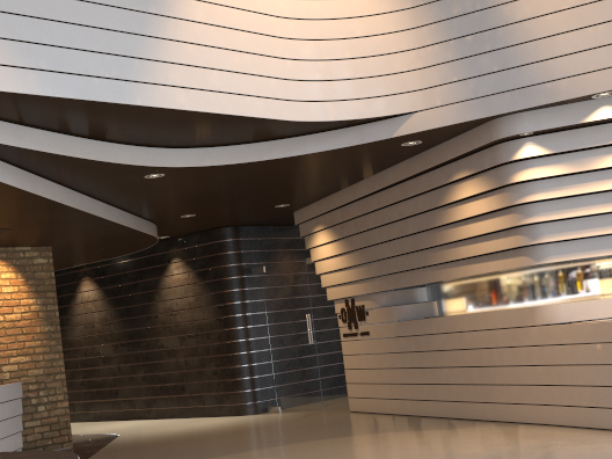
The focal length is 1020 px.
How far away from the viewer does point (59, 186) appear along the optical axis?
9.19 meters

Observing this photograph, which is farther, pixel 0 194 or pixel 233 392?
pixel 233 392

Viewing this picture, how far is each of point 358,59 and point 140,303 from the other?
767cm

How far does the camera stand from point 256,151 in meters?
9.41

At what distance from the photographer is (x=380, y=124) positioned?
9165 millimetres

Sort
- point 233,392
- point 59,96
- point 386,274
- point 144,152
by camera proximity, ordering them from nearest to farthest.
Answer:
point 59,96 < point 144,152 < point 386,274 < point 233,392

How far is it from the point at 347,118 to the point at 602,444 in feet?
11.1

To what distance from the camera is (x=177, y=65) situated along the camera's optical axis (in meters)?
7.78

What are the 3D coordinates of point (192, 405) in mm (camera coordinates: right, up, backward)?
(-1667, -2595, -14911)

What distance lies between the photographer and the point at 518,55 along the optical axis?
8.65 metres

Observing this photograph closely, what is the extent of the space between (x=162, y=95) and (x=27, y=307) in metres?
5.54

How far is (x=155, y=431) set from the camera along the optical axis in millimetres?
13270

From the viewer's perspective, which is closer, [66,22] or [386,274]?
[66,22]

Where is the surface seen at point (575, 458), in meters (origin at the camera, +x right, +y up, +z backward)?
(1.90, -1.62, -7.34)

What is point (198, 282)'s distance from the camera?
48.6 feet

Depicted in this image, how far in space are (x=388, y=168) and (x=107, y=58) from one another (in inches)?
173

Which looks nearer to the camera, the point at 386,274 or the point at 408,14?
the point at 408,14

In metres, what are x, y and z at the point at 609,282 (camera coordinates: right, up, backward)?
(2.72, -0.48, -9.47)

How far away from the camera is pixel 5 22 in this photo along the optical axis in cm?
662

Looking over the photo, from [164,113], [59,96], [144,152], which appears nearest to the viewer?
[59,96]

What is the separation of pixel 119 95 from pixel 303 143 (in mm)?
2481

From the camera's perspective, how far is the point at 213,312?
14611mm

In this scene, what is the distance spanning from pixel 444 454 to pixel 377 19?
3.78 metres
